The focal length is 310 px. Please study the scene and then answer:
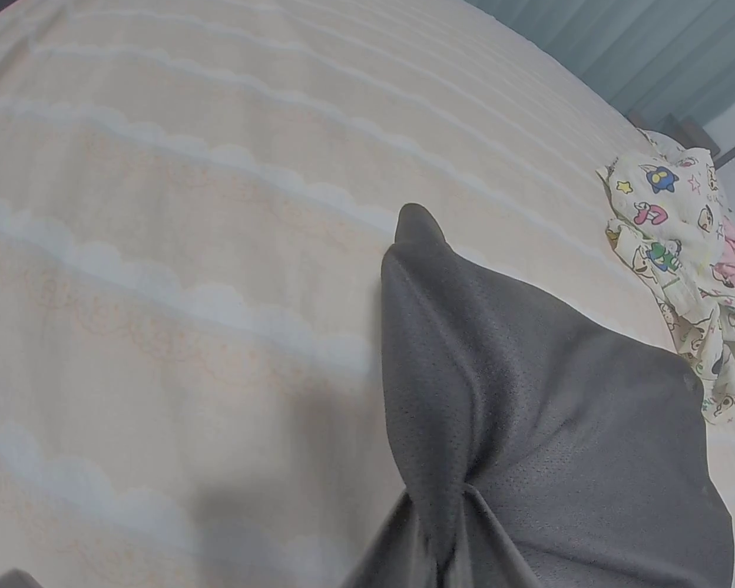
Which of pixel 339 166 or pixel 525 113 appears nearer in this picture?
pixel 339 166

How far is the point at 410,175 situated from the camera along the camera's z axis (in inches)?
7.49

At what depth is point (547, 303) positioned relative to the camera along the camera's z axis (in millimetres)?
165

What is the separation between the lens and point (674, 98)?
3.014 ft

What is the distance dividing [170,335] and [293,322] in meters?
0.047

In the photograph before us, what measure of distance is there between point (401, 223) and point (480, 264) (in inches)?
2.07

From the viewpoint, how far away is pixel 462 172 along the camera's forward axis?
0.211 meters

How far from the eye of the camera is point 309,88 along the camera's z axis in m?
0.205

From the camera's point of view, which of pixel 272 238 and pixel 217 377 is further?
pixel 272 238

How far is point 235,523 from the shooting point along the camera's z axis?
8.2 centimetres

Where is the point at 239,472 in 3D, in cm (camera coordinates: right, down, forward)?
(-4.5, 5.7, 9.1)

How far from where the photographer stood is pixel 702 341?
19.1 centimetres

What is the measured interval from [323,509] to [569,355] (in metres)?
0.154

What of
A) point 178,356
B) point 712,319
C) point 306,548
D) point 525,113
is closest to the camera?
point 306,548

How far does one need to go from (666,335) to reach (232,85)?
1.457ft

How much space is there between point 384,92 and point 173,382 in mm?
250

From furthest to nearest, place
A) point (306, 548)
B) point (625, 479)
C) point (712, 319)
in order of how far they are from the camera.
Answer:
1. point (712, 319)
2. point (625, 479)
3. point (306, 548)

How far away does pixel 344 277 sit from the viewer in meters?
0.140

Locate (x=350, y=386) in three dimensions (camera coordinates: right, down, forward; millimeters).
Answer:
(-7, 36, 117)

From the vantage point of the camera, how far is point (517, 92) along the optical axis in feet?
1.235

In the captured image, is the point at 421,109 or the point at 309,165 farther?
the point at 421,109

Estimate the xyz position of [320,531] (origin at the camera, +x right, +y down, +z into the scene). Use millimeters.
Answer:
(-20, 79, 87)

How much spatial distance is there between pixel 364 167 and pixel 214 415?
0.495 ft
